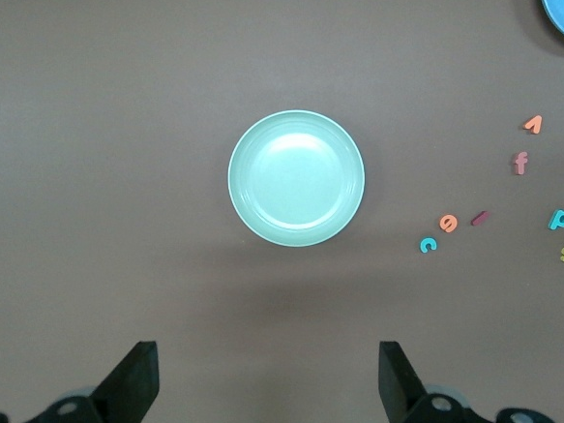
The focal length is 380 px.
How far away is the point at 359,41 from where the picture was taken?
1.738 ft

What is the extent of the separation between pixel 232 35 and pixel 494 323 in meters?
0.59

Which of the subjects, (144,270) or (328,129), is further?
(144,270)

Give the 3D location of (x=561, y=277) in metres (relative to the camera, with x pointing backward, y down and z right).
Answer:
(-0.563, 0.102, 0.433)

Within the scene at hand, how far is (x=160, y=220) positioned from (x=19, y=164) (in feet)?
0.76

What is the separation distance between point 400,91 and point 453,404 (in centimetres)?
50.7

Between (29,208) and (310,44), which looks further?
(29,208)

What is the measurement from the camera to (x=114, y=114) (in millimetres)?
565

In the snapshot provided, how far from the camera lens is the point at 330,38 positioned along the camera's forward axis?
0.53 meters

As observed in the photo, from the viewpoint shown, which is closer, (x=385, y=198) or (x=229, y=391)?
(x=385, y=198)

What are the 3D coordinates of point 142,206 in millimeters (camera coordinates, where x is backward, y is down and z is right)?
(-583, -8, -214)

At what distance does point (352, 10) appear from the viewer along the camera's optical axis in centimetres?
52.4

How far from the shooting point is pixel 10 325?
0.63 m

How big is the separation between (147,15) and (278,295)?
1.509ft

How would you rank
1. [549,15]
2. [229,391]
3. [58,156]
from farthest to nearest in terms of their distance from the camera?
[229,391]
[58,156]
[549,15]

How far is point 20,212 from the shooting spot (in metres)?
0.60

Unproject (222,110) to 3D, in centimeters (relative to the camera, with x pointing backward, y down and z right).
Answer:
(-55.5, -14.9, -8.8)

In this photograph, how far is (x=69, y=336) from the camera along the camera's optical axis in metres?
0.62

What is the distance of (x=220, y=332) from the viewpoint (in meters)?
0.61

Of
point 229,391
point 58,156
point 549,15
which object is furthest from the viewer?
point 229,391

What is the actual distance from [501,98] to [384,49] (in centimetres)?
18.5

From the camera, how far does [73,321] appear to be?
2.030 ft
